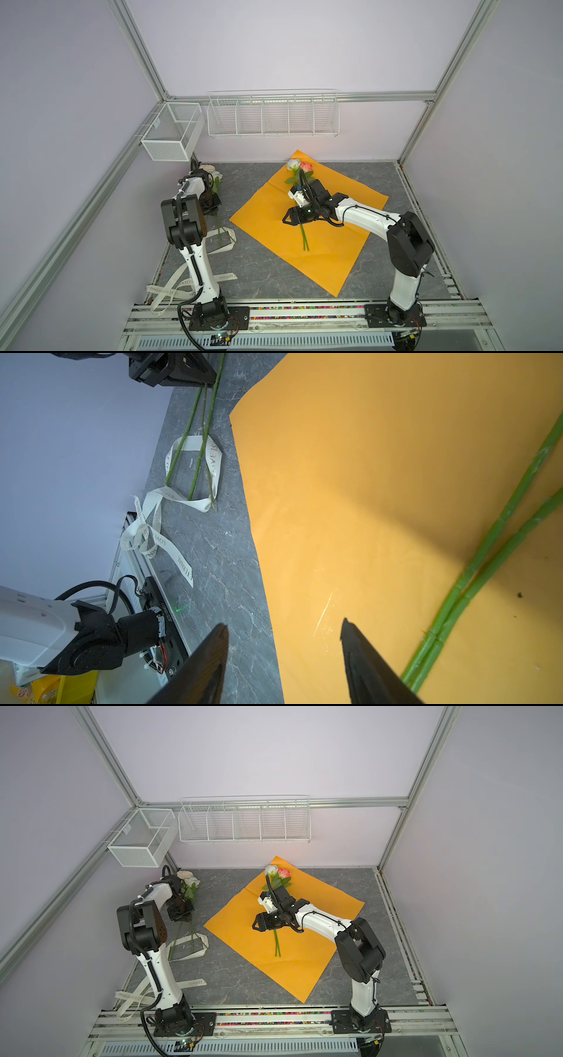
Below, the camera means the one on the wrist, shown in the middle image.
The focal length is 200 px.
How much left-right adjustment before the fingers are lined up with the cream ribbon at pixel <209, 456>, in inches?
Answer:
Approximately 4.5 in left.
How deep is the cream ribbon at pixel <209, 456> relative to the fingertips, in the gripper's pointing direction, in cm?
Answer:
About 26.6 cm along the axis.
